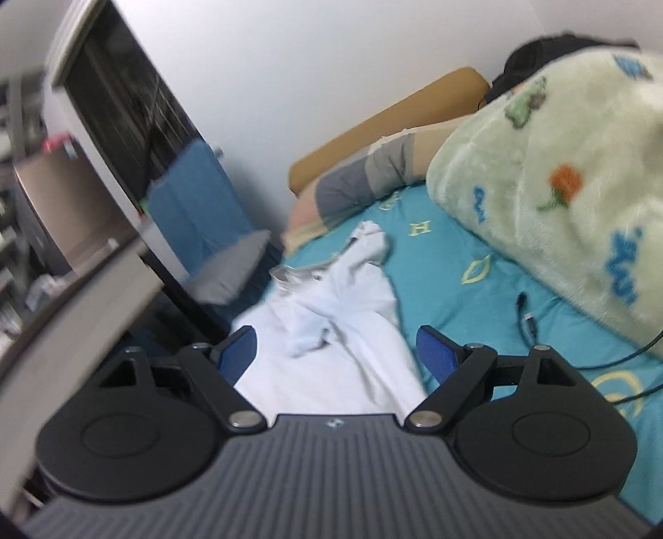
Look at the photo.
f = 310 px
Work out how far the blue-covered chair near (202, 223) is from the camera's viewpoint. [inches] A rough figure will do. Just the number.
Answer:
55
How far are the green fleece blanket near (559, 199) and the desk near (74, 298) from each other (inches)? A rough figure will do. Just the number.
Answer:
41
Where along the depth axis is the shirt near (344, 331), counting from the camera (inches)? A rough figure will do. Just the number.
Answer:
17
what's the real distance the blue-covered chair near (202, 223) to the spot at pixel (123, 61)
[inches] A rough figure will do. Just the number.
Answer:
48
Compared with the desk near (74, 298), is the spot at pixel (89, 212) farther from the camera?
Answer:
yes
